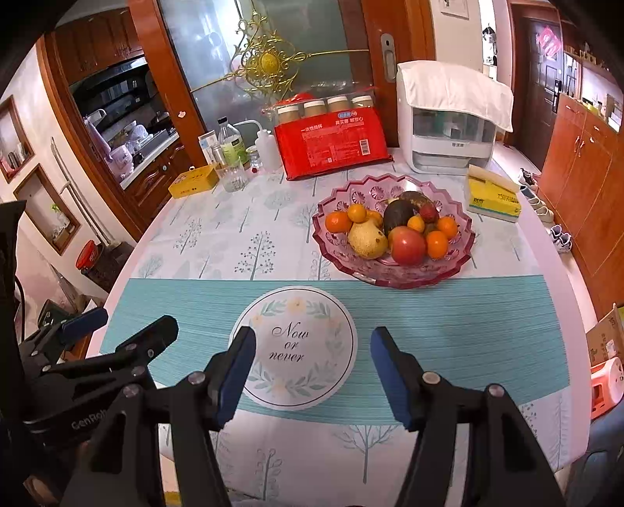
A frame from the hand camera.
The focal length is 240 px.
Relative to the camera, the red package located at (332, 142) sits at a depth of 54.8 cm.
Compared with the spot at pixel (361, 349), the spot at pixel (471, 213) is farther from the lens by 11.5 cm.
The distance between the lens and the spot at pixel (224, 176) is 62.0 cm.
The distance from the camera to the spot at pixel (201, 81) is 55.8 cm.
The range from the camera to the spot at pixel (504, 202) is 37.9 cm.
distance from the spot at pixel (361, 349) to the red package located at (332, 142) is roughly 49.1 cm
